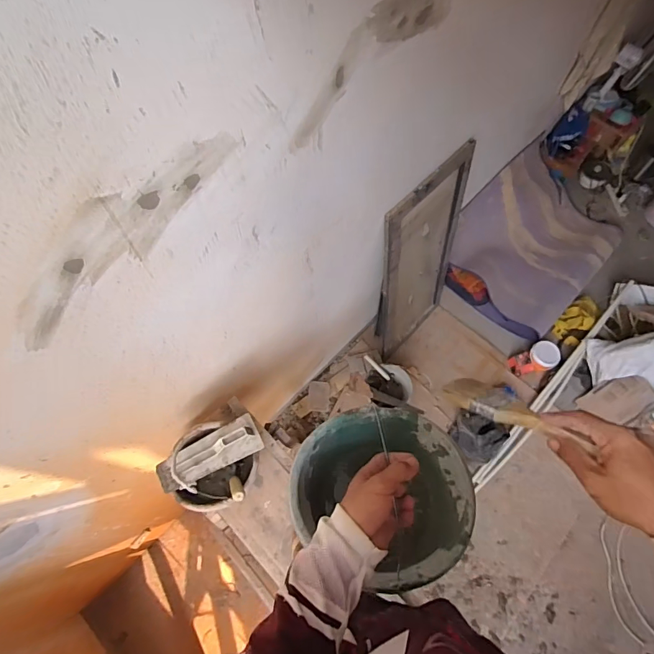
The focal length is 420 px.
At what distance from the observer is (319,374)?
253.2 cm

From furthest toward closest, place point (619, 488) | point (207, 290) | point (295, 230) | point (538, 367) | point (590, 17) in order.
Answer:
point (538, 367)
point (590, 17)
point (295, 230)
point (207, 290)
point (619, 488)

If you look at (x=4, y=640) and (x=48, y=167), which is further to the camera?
(x=4, y=640)

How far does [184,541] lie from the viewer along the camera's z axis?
6.901 ft

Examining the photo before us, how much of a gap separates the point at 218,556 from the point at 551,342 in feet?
7.237

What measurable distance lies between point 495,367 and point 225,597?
1943 mm

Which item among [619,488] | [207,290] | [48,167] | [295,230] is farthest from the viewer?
[295,230]

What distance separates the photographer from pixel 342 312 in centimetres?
201.5

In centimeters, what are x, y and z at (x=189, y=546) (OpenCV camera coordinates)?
(-67.8, 108.3, 210.1)

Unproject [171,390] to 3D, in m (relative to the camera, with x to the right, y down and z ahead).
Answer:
(-0.450, 0.182, 1.228)

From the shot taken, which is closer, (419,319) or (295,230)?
(295,230)

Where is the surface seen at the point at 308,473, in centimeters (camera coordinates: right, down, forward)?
(-3.2, 24.4, 70.8)

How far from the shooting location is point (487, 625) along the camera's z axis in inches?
80.77

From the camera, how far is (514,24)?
6.456 feet

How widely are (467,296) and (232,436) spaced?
199.0cm

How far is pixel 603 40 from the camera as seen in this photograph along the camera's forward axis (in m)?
2.138

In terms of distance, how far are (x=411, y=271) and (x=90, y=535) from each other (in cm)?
171.6

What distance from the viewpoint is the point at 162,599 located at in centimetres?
204.2

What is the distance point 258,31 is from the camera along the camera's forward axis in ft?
2.139

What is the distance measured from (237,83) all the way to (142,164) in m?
0.202

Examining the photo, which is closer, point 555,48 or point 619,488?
point 619,488

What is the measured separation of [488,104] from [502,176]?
0.596 meters

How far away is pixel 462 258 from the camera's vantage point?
2.676 m
